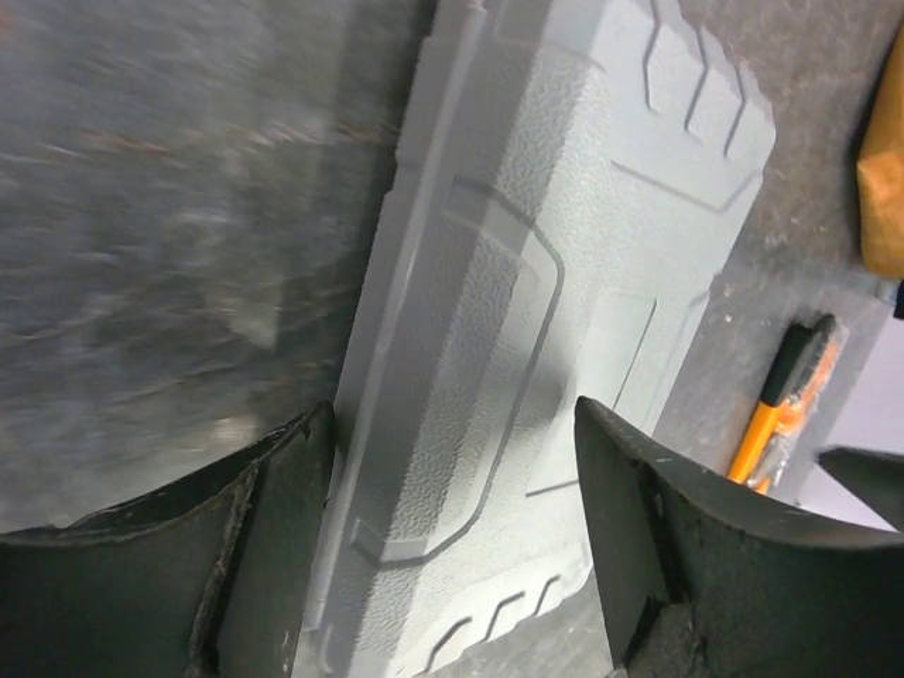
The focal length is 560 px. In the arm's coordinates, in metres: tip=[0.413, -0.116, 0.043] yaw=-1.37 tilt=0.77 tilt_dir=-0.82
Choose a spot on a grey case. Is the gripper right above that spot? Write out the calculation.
Grey case: pixel (585, 147)
Going straight down, the gripper lands at: (452, 413)
Error right in the picture ≈ 0.021 m
Error up in the picture ≈ 0.068 m
Picture right, in the arm's axes = (cos(yaw), sin(yaw)) = (cos(-1.37), sin(-1.37)) = (0.199, -0.980)
Picture up, in the arm's axes = (-sin(yaw), cos(yaw)) = (0.980, 0.199)
Move = error right * picture right + error up * picture up = 0.021 * (0.199, -0.980) + 0.068 * (0.980, 0.199) = (0.071, -0.007) m
Goal = tip + move = (0.413, -0.116) + (0.071, -0.007) = (0.484, -0.123) m
Length of the move = sqrt(0.071^2 + (-0.007)^2) = 0.071 m
Lined up (within 0.02 m)? 0.071 >= 0.02, so no
